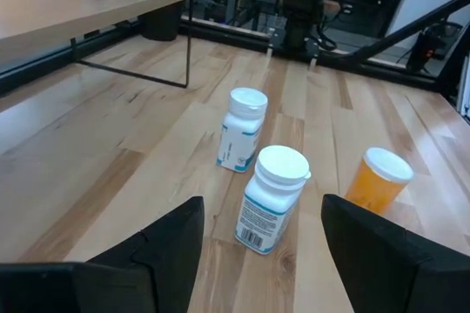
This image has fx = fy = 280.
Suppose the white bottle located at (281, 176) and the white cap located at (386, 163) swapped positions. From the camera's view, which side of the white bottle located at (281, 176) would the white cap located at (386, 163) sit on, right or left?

left

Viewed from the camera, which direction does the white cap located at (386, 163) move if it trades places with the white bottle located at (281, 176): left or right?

left

